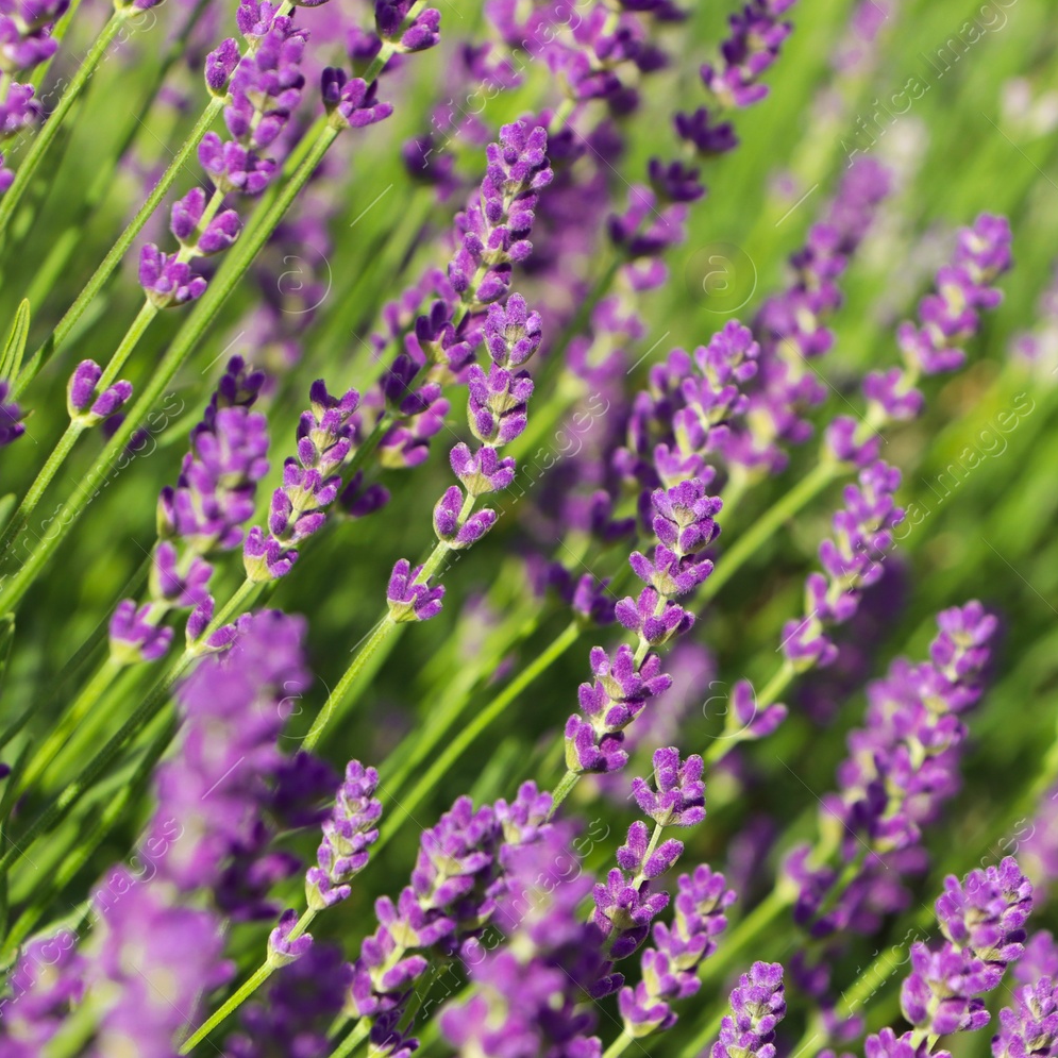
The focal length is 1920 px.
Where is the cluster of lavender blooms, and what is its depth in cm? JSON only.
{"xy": [887, 796], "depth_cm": 32.7}
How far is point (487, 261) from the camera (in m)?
0.278
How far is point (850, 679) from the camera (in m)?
0.465
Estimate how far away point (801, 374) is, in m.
0.358
